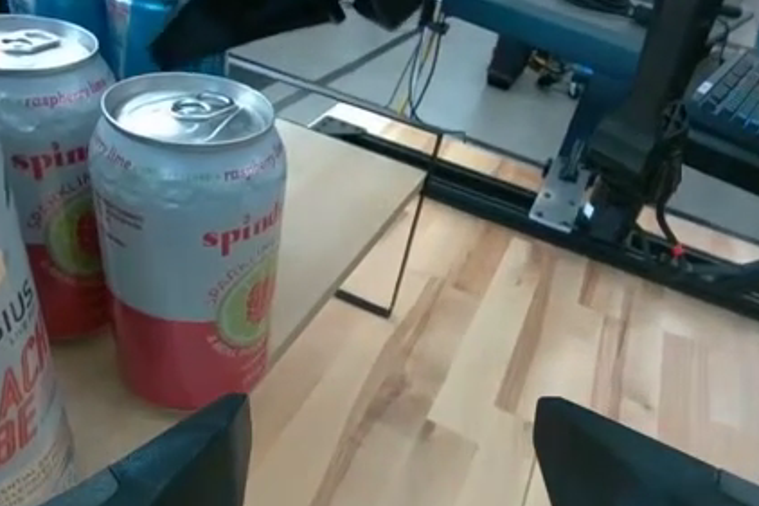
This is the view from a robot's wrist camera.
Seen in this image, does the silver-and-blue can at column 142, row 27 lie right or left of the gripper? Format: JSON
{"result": "left"}
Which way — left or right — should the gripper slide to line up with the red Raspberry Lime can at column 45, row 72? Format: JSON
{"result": "left"}
